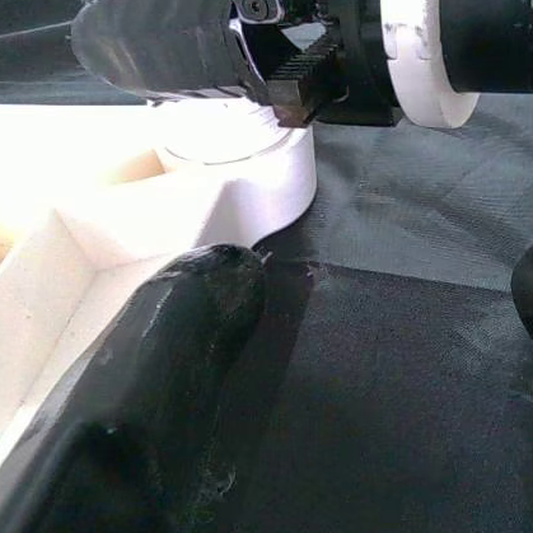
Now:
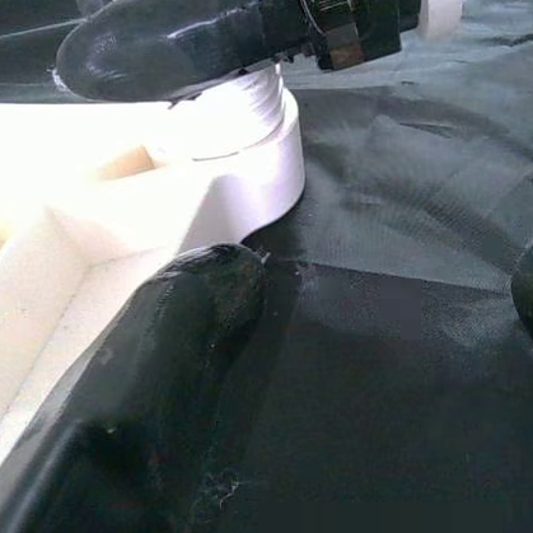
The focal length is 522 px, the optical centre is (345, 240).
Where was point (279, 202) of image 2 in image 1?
[291, 206]
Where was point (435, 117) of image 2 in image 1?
hidden
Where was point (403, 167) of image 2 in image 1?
[414, 167]
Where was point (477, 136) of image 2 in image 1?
[488, 136]
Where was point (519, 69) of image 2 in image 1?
hidden
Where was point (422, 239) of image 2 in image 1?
[435, 240]
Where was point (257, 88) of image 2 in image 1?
moved
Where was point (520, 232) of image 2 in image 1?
out of view
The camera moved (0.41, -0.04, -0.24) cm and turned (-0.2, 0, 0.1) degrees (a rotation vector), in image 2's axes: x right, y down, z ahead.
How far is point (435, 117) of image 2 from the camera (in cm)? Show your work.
Match in image 1: hidden, so can't triangulate
Depth by eye ~ 22.6 cm
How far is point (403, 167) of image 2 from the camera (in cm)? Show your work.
Match in image 1: (414, 167)
Lens distortion: small
With the camera's turn undone = (414, 167) rotated by (0.2, 0, -0.1) degrees = (414, 165)
Disparity in x = 414 - 403 = 11 px
Pixels from centre = 414 - 345 = 69 px
Depth = (focal length * move right - pixels from centre * move ahead) / disparity = (522 * 0.41 - 69 * (-0.24)) / 11 = (214.02 - (-16.56)) / 11 = 230.58 / 11 = 21.0 cm
